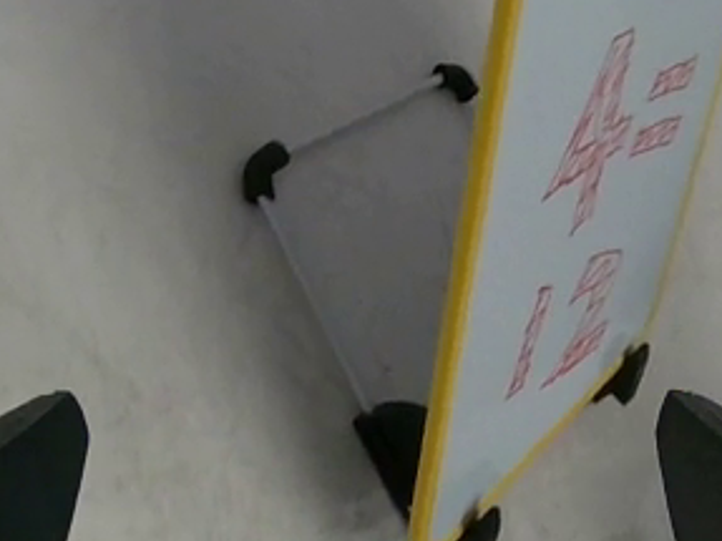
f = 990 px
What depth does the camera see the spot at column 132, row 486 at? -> approx. 29.4 cm
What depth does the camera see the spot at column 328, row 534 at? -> approx. 34.4 cm
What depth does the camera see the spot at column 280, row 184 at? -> approx. 37.4 cm
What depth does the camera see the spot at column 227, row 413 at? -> approx. 32.6 cm
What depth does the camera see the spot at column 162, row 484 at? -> approx. 30.2 cm
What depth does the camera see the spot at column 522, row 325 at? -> approx. 32.8 cm
